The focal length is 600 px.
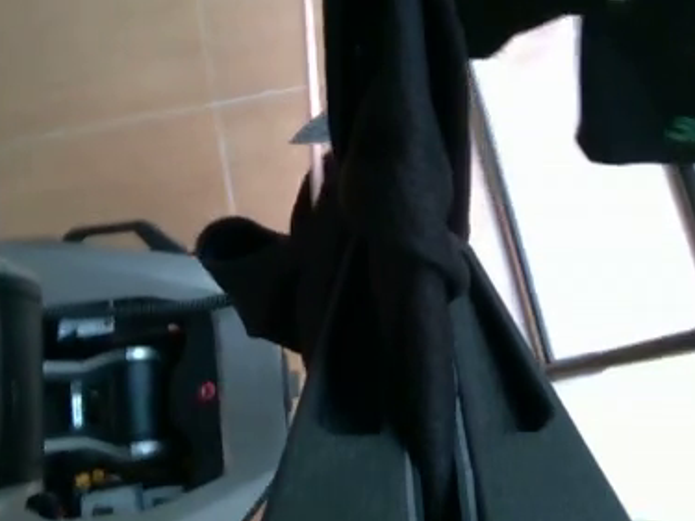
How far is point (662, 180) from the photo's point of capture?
4.044ft

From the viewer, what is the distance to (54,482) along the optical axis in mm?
901

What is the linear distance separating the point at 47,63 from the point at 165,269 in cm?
67.3

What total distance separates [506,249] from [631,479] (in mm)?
511

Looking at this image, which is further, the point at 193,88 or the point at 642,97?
the point at 193,88

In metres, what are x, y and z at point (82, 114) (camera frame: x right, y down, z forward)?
(-0.570, -0.313, 1.287)

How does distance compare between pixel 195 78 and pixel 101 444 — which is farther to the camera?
pixel 195 78

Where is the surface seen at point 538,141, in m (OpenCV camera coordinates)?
(0.405, -0.253, 1.272)

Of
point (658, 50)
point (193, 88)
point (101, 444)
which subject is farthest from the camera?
point (193, 88)

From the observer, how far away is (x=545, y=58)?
131.0 centimetres

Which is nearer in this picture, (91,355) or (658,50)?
(658,50)

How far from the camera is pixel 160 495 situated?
0.926m

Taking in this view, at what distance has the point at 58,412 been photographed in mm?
900

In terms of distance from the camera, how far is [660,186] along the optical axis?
1.231m

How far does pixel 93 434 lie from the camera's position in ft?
2.978

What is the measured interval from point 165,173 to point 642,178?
1.001 meters

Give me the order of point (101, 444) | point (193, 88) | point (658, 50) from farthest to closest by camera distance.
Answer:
1. point (193, 88)
2. point (101, 444)
3. point (658, 50)

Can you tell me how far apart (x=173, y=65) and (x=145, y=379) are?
27.96 inches

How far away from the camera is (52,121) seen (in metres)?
1.283

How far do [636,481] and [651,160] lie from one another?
2.540 ft

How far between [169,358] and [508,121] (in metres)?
0.844

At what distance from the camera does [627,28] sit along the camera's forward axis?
51.1cm

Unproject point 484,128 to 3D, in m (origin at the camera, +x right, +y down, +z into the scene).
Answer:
(0.292, -0.283, 1.285)
